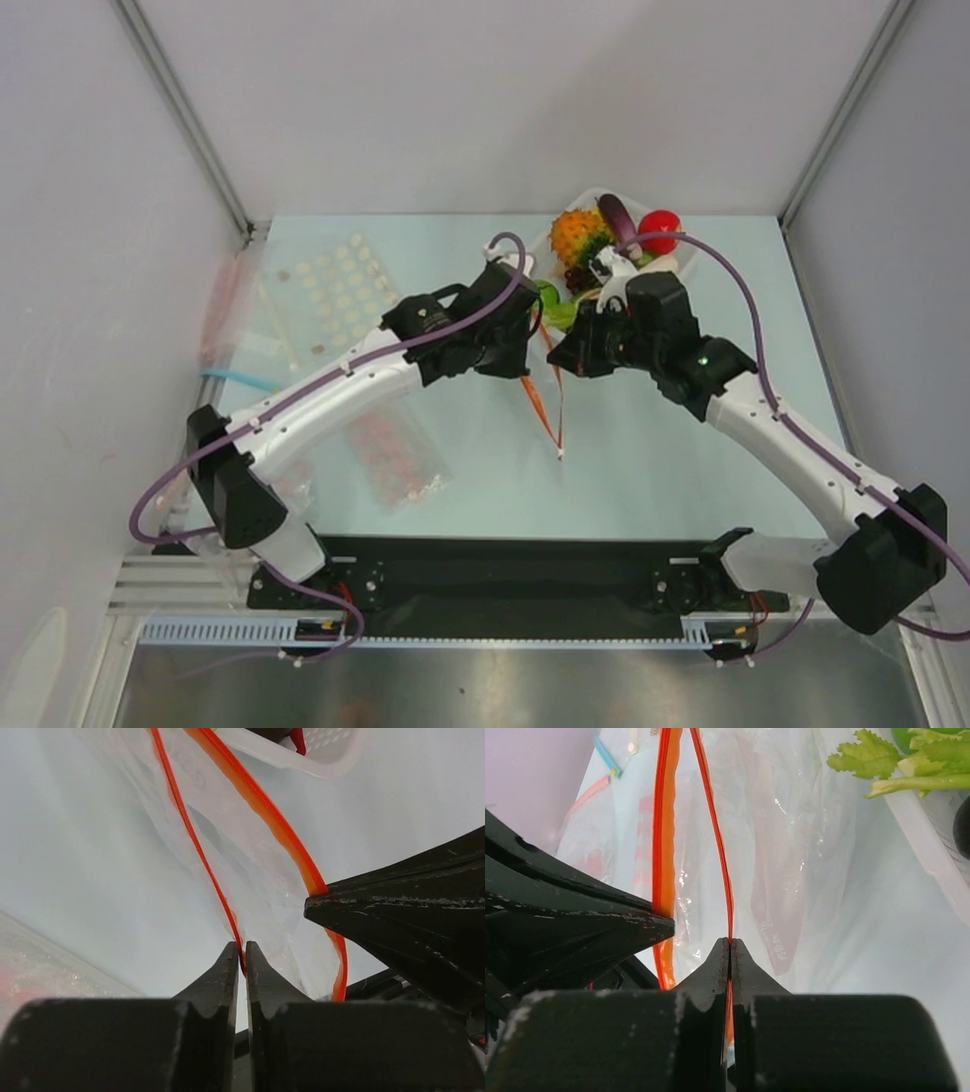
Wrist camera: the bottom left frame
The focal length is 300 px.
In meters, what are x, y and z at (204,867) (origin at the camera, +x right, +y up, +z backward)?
(-0.048, 0.052, -0.348)

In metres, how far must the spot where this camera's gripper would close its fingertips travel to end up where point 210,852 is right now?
0.219

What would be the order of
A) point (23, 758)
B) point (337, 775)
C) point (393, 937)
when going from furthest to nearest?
point (23, 758)
point (337, 775)
point (393, 937)

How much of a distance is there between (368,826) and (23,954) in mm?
436

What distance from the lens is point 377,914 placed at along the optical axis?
0.425ft

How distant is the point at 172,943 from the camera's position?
1.165 ft

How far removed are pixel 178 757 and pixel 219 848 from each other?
0.350 feet

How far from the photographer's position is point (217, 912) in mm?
361

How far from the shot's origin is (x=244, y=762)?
33.7cm

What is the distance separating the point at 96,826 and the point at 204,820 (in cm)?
11.6

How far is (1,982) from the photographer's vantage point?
1.048 feet

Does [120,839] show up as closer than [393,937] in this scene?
No

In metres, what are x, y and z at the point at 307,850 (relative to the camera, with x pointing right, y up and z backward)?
(0.079, 0.078, -0.372)

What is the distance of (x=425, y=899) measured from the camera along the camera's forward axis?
0.382ft

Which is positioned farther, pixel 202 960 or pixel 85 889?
pixel 202 960

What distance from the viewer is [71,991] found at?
337 millimetres

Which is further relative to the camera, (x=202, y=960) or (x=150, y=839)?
(x=202, y=960)

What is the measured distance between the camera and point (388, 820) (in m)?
0.389

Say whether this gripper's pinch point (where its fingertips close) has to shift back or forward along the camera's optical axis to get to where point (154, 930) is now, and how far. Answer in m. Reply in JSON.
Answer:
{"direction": "forward", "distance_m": 0.198}

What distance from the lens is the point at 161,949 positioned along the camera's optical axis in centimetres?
35.3

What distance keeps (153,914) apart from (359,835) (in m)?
0.278

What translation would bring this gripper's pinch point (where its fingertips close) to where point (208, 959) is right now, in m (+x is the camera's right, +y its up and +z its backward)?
(-0.044, -0.040, -0.219)

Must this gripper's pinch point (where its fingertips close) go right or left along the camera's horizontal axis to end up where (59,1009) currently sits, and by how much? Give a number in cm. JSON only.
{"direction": "left", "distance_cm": 1.9}

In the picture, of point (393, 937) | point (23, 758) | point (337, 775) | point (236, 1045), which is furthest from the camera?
point (236, 1045)

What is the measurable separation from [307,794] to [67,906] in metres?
0.306

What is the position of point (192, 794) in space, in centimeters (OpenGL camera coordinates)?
(-5.9, 13.1, -33.0)
